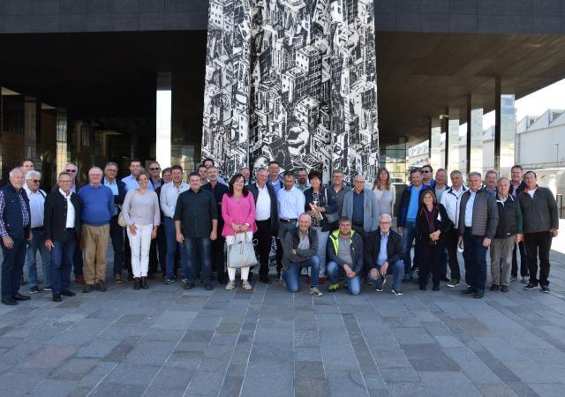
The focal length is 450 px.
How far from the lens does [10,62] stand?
45.1 ft

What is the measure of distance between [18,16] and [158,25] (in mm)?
3380

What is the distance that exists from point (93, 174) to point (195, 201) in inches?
59.0

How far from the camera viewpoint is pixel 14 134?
19156 mm

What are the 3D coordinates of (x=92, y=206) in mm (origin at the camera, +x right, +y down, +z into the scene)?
(-2731, 120, 6516)

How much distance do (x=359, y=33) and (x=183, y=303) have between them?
643cm

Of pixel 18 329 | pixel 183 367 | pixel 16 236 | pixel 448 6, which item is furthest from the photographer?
pixel 448 6

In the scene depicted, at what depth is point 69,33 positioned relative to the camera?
36.4ft

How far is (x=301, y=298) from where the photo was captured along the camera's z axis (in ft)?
20.7

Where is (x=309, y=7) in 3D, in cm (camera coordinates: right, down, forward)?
(54, -383, 909)

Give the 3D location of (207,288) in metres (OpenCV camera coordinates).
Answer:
(-1.11, 1.33, 6.75)

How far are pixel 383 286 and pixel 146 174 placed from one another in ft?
13.2

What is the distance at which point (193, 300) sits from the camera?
6129 mm

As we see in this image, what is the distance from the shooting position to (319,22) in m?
9.14

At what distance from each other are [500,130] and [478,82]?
195cm

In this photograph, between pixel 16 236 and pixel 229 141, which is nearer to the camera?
pixel 16 236

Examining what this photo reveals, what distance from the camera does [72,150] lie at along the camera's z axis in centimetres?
2452

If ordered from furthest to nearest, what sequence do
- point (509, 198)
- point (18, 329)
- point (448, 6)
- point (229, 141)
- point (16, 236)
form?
point (448, 6) → point (229, 141) → point (509, 198) → point (16, 236) → point (18, 329)

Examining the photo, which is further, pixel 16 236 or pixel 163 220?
pixel 163 220

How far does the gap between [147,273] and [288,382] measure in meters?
4.51

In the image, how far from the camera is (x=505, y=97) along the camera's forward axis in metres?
16.7

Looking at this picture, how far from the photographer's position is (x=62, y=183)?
6.13 m

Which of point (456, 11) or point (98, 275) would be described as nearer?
point (98, 275)
